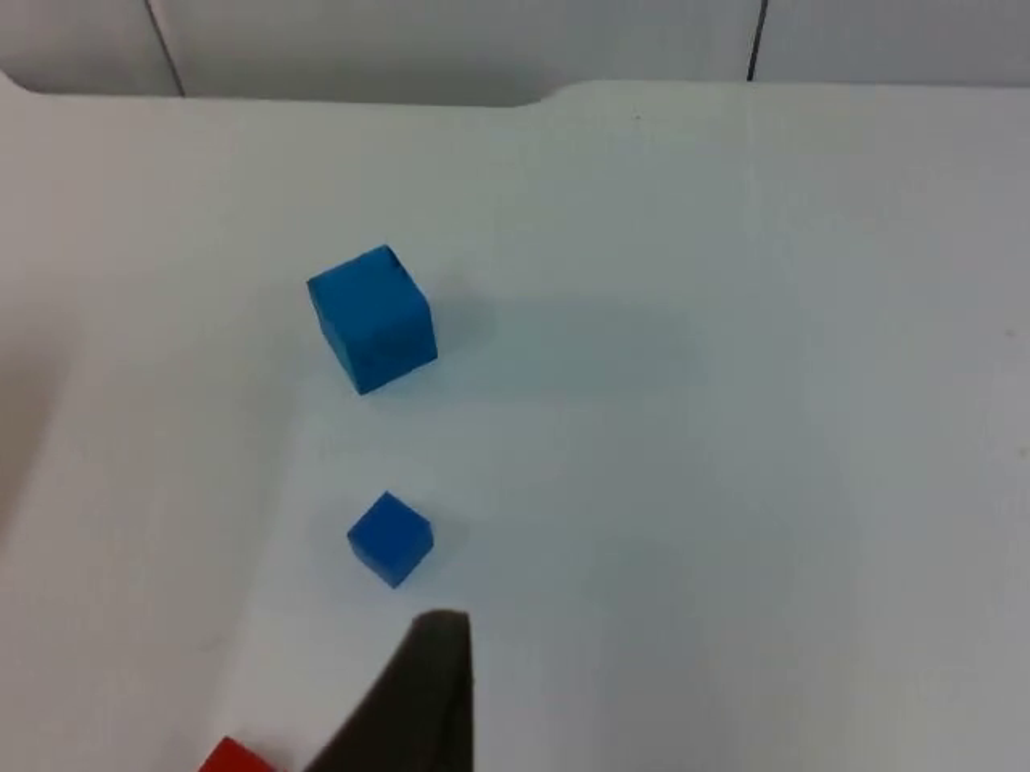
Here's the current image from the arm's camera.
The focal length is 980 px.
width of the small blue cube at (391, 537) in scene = 1.3 in.
